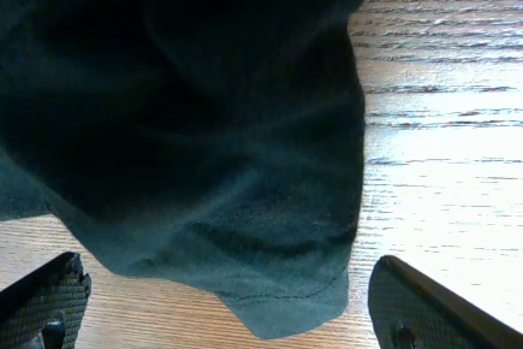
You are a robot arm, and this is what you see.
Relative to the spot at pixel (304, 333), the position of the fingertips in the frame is higher.
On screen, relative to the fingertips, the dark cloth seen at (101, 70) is higher.
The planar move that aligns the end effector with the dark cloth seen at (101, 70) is 2.5 centimeters to the left and 5.0 centimeters up.
